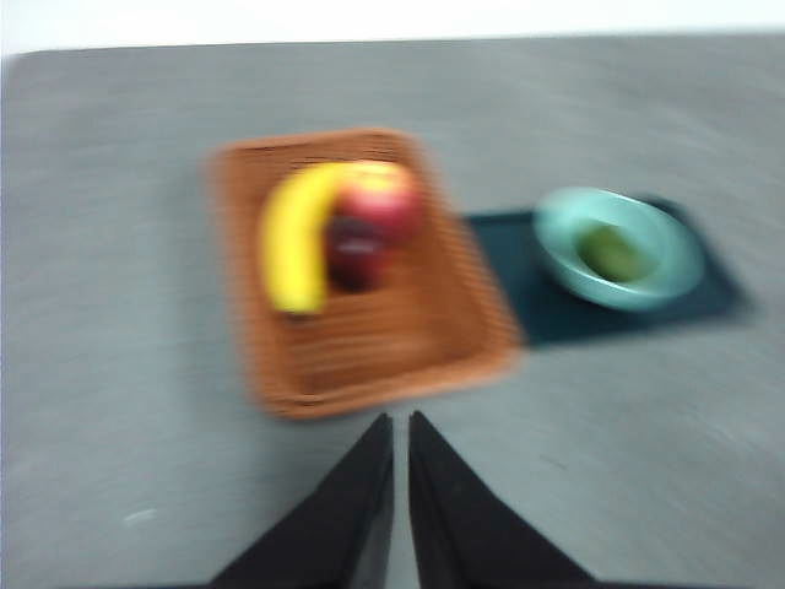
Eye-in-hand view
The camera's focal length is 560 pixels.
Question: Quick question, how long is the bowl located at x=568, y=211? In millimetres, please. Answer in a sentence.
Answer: The longest measurement of the bowl located at x=568, y=211 is around 169 millimeters.

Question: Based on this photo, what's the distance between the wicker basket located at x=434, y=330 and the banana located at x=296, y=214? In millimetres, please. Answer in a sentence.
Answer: Measured point to point, the wicker basket located at x=434, y=330 and the banana located at x=296, y=214 are 160 millimeters apart.

